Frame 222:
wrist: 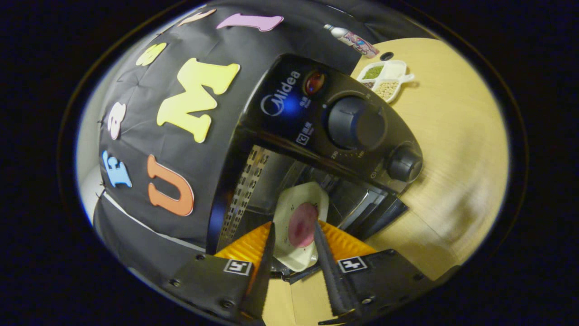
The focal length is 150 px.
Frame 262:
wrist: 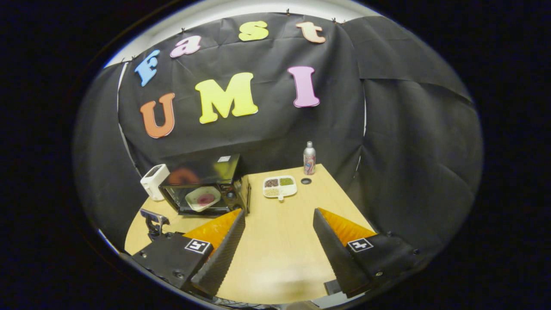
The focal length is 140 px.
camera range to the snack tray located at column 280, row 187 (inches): 25.3
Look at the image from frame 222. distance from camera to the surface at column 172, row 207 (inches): 23.0
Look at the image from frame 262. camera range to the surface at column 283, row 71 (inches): 26.0
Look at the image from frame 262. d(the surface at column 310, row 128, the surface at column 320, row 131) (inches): 3.1
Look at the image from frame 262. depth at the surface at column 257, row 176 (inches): 30.9
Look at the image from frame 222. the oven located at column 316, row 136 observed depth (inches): 3.3
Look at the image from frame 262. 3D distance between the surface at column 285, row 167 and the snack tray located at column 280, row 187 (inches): 12.3
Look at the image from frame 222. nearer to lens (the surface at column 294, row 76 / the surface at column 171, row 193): surface at column 294, row 76
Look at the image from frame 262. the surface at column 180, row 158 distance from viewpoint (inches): 32.2
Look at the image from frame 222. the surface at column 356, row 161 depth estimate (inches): 3.8
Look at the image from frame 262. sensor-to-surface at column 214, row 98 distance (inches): 27.0
